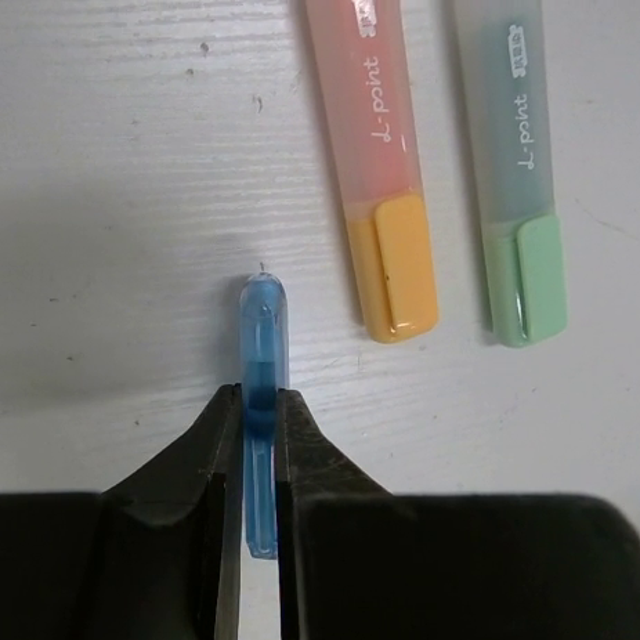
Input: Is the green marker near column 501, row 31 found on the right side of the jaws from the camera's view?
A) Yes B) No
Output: A
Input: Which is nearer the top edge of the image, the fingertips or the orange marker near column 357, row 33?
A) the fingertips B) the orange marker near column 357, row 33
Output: B
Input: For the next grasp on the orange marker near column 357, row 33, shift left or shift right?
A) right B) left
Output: A
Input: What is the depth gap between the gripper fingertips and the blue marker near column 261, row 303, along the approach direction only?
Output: 19 millimetres
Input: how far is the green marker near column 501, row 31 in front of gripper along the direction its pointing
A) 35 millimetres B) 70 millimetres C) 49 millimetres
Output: B
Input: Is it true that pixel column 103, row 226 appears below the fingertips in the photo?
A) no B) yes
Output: A
